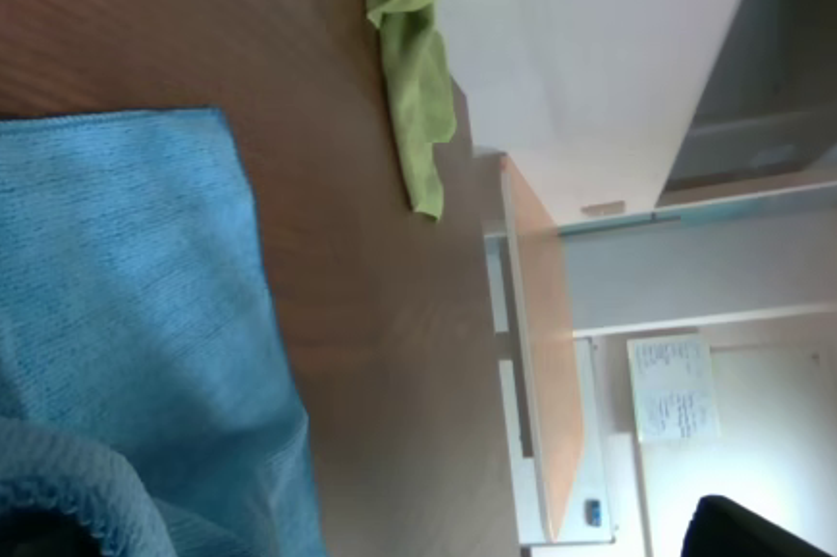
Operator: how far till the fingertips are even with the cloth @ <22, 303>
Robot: 9.4 centimetres
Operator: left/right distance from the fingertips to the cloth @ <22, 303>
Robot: Left by 10.8 centimetres
